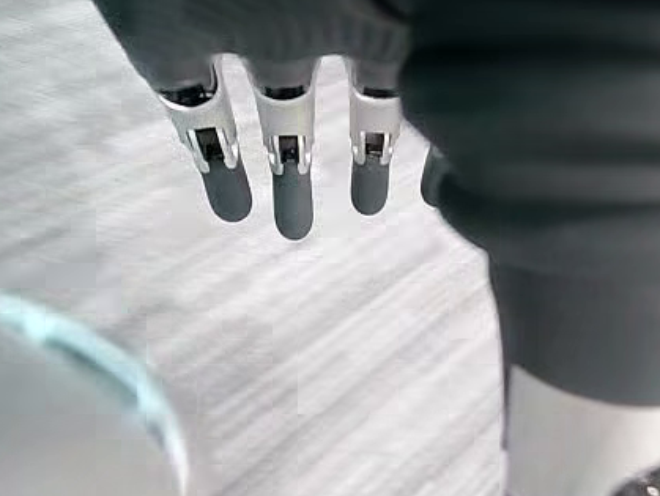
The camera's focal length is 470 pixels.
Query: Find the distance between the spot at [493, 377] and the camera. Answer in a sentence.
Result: From where the picture was taken, the spot at [493, 377] is about 81 centimetres away.
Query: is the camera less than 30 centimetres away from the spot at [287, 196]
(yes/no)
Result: Yes
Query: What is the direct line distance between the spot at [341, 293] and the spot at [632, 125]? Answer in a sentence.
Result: The estimated distance from the spot at [632, 125] to the spot at [341, 293] is 62 centimetres.
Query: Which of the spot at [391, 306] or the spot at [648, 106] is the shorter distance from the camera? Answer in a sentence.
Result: Depth-wise, of the spot at [391, 306] and the spot at [648, 106], the nearer is the spot at [648, 106].
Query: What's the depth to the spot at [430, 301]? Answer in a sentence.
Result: The spot at [430, 301] is at a depth of 75 centimetres.
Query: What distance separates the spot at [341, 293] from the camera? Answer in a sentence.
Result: The spot at [341, 293] sits 67 centimetres from the camera.
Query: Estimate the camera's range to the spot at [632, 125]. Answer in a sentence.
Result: Judging by eye, the spot at [632, 125] is 5 centimetres from the camera.
